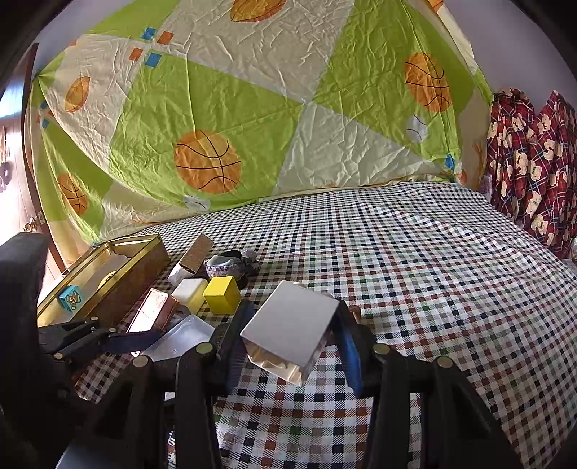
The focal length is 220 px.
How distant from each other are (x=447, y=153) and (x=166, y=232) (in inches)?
27.78

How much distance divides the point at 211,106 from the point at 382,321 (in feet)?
1.58

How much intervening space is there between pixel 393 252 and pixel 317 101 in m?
0.34

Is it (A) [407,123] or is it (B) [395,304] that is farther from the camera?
(A) [407,123]

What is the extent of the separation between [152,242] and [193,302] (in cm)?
15.3

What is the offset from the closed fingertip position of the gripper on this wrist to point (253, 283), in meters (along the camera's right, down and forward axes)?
(-0.044, 0.003, 0.120)

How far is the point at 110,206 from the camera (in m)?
0.48

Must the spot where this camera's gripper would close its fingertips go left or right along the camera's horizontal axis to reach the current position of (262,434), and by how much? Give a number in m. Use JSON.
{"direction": "left", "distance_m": 0.019}

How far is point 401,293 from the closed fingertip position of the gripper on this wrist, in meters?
0.12

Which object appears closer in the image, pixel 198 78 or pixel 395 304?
pixel 395 304

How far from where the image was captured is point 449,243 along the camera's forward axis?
9.42 inches

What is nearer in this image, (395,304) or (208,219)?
(395,304)

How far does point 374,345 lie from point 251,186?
44.5 centimetres

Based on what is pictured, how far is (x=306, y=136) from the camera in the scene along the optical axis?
0.42 m

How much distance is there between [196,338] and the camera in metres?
0.16

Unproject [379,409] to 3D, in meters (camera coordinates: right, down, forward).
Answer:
(0.025, 0.046, 0.047)

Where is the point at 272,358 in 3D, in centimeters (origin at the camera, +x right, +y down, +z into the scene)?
(-0.8, 4.7, 8.6)

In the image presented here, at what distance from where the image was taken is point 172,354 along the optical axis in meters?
0.14

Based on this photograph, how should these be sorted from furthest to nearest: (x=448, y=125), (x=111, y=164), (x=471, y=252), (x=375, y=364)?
(x=111, y=164)
(x=448, y=125)
(x=471, y=252)
(x=375, y=364)

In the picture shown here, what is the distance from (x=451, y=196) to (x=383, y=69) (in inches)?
12.21

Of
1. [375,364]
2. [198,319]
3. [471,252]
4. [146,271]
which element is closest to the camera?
[375,364]

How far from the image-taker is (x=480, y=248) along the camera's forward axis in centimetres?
21.2

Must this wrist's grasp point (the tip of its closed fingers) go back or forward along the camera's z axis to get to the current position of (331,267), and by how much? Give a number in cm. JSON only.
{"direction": "forward", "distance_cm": 12.0}

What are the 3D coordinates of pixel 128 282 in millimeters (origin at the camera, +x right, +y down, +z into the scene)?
(-219, 45, 238)

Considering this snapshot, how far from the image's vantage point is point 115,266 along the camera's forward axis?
1.112ft

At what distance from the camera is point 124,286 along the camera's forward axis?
0.757ft

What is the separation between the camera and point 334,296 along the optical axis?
0.21 m
